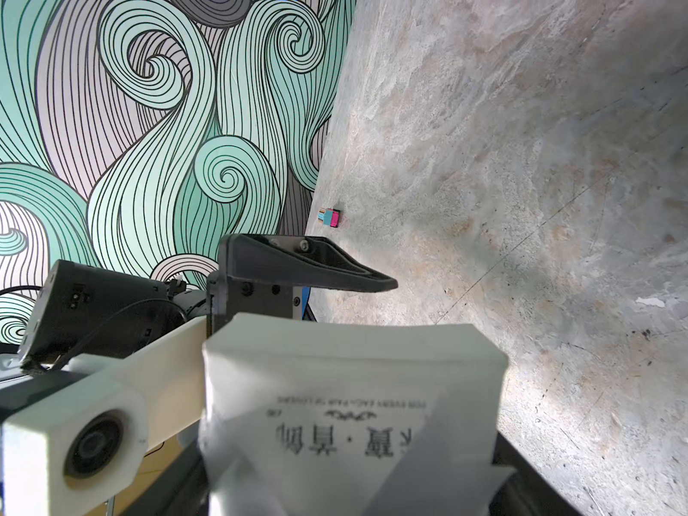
Please tell me the depth of pixel [576, 440] as seen from the camera. Give it in centimeters. Return JSON.

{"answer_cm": 18.3}

Depth estimate for pixel [213, 210], please. Give it in centimeters. Return JSON.

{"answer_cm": 67.5}

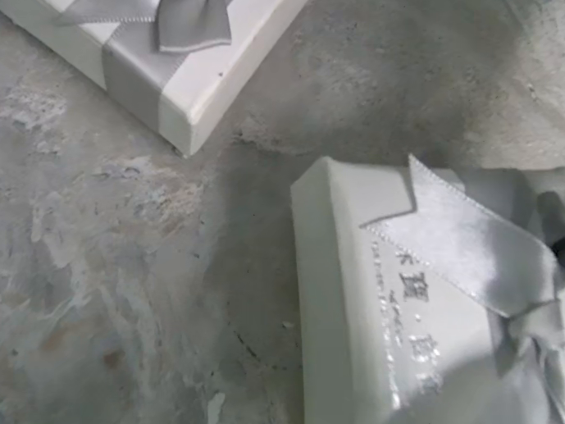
Please tell me the depth of pixel [16, 261] as seen from the camera. Give it in centimeters. Return JSON.

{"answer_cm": 16.2}

Depth estimate for pixel [252, 253], please. Give it in centimeters. Return JSON.

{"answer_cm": 17.7}

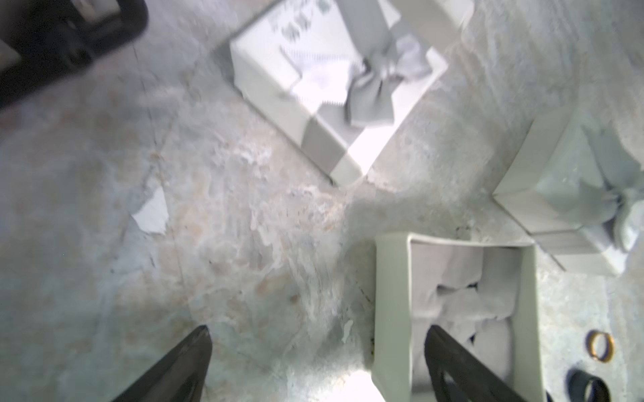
Please tell me the depth of pixel [450, 211] as seen from the camera. Give it in centimeters. Return JSON.

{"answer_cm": 14.5}

Depth estimate for pixel [71, 289], please. Give it in centimeters. Return JSON.

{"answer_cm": 9.9}

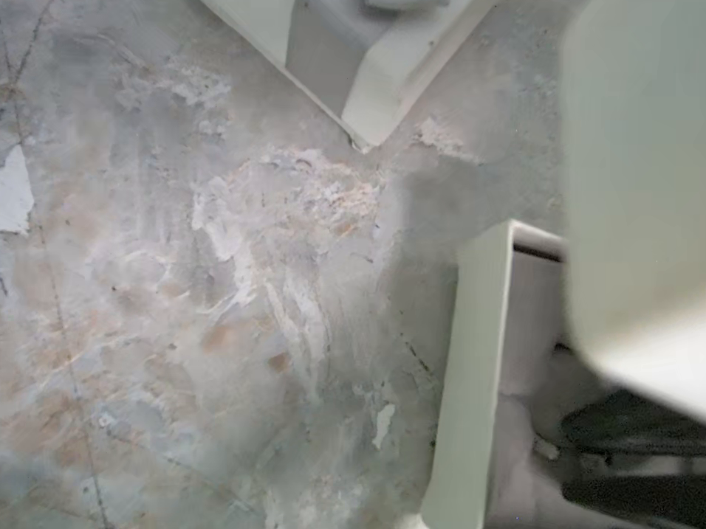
Please tell me the depth of pixel [387, 334] as seen from the camera. Give it in centimeters. Return JSON.

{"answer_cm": 14.0}

Depth estimate for pixel [512, 444], please. Give it in centimeters. Return JSON.

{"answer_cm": 12.8}

